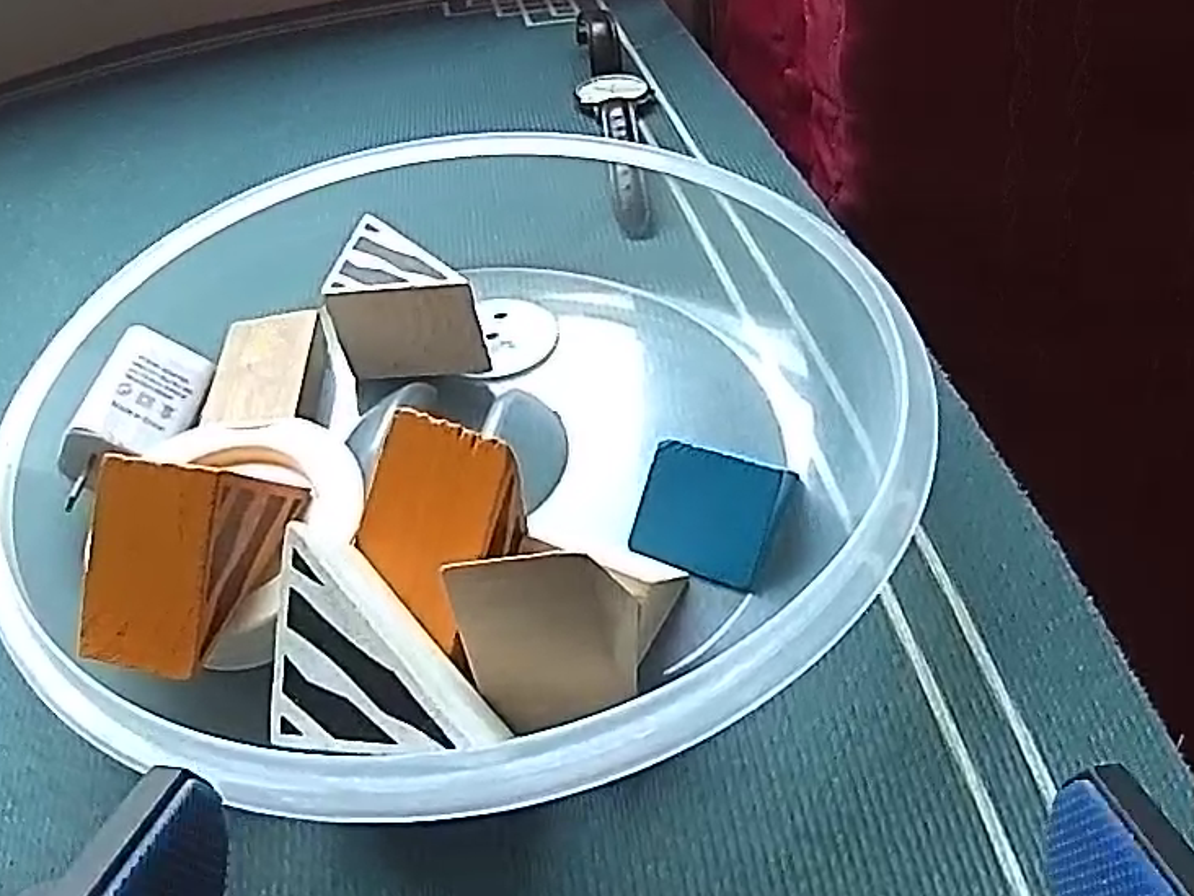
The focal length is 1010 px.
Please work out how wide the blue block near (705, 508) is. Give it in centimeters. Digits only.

3.1

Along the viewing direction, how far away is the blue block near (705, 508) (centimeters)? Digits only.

22.2

